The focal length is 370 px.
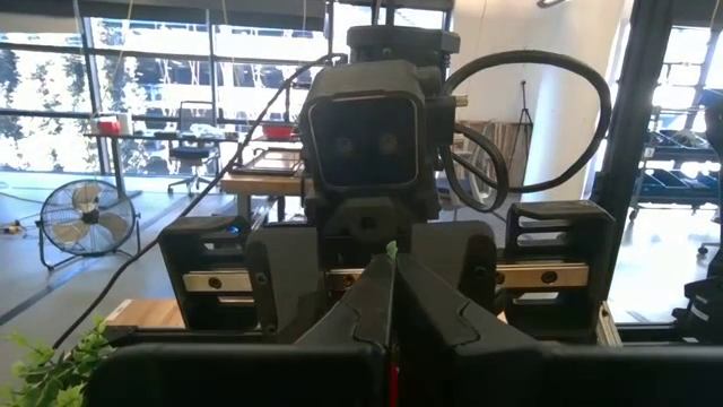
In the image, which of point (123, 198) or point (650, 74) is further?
point (123, 198)

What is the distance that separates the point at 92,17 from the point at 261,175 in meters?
3.638

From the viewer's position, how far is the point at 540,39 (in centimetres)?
390.0

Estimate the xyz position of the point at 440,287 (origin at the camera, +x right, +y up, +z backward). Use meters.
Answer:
(0.017, -0.018, -0.081)

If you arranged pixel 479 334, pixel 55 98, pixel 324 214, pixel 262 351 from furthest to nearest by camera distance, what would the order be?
1. pixel 55 98
2. pixel 324 214
3. pixel 479 334
4. pixel 262 351

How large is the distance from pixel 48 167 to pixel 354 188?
531.4 centimetres

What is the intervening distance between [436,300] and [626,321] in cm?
74.1

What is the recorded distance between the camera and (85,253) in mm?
2596

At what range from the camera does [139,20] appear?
3884 millimetres

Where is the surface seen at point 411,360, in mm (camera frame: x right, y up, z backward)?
(11, -35, -84)

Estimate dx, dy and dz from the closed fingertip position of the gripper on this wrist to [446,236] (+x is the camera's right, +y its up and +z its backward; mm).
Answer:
(22, 8, -31)

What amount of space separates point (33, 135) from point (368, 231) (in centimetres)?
537.2

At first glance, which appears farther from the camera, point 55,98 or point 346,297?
point 55,98

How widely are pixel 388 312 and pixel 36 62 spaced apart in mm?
5382

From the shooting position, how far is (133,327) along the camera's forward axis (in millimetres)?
572

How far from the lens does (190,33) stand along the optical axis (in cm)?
395.9

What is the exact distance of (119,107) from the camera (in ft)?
13.319

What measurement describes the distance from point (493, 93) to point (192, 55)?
338.2 centimetres

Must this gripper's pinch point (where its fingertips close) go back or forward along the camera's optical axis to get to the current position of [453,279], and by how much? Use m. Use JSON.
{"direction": "forward", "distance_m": 0.030}

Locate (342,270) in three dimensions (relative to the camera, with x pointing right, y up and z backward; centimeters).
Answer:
(-0.9, -2.8, -15.8)

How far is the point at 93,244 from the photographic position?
103.23 inches

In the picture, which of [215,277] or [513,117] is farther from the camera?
[513,117]

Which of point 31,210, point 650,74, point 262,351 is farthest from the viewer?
point 31,210

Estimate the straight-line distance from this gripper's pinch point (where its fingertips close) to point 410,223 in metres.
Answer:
0.052

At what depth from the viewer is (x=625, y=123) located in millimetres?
455

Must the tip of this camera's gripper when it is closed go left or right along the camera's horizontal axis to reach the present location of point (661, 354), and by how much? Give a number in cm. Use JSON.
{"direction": "right", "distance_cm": 1.9}

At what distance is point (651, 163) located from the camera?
356.3 cm
